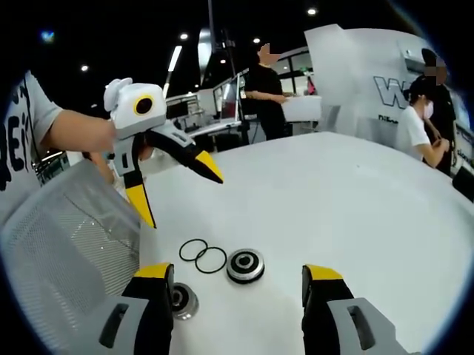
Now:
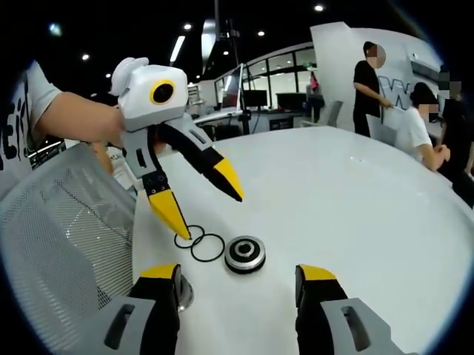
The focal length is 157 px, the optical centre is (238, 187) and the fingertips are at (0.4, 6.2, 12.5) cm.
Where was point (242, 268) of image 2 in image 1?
[243, 279]
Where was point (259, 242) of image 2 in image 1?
[258, 254]
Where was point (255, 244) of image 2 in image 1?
[254, 256]
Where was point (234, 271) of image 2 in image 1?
[235, 281]
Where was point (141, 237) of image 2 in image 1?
[147, 249]
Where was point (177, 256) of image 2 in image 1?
[182, 268]
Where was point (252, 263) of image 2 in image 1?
[252, 274]
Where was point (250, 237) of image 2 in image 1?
[250, 250]
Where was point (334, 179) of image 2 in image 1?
[332, 187]
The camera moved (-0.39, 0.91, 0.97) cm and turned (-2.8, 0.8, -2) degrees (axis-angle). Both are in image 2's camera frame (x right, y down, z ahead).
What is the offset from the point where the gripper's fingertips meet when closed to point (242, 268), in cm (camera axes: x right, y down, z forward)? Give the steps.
Match in image 1: (243, 279)
Lens distortion: too large to triangulate
Estimated depth: about 13.6 cm
Right of the camera: about 0.4 cm
Down from the camera: about 7.7 cm
From the fingertips = (right, down, depth) - fingertips = (0.4, 7.7, 13.6) - (0.4, 6.2, 12.5) = (0.0, 1.5, 1.1) cm
If I closed now, would that point be between the fingertips? maybe
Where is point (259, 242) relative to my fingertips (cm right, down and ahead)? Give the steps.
Match in image 1: (258, 254)
Lens distortion: small
Without the rotation = (258, 254) rotated by (2.8, -0.8, 2) degrees = (253, 246)
Parallax in x = 253 - 259 = -6 px, too small to triangulate
Estimated depth: about 15.0 cm
Right of the camera: about 2.1 cm
Down from the camera: about 5.5 cm
From the fingertips = (right, down, depth) - fingertips = (2.1, 5.5, 15.0) - (0.4, 6.2, 12.5) = (1.7, -0.7, 2.5) cm
If I closed now, would that point be between the fingertips? no
